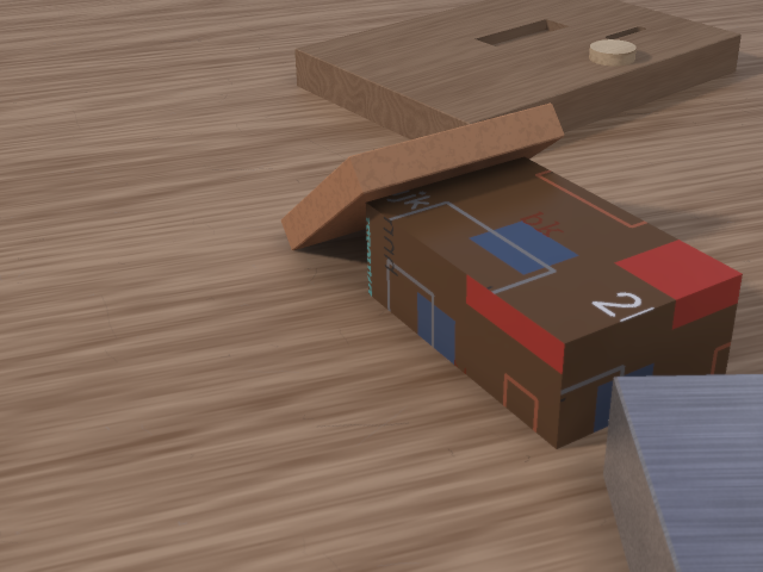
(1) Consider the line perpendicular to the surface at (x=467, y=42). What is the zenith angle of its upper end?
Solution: 0°
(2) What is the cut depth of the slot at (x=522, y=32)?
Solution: 0.6 centimetres
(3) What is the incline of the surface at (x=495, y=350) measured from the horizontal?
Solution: 90°
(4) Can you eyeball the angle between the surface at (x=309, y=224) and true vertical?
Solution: 0°
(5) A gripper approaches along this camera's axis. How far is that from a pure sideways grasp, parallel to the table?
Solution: 30°
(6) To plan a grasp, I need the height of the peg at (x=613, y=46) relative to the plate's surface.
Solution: 0.6 centimetres
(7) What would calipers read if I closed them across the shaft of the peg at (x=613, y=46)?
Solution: 2.4 centimetres
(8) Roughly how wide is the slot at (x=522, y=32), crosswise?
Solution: 1.8 centimetres
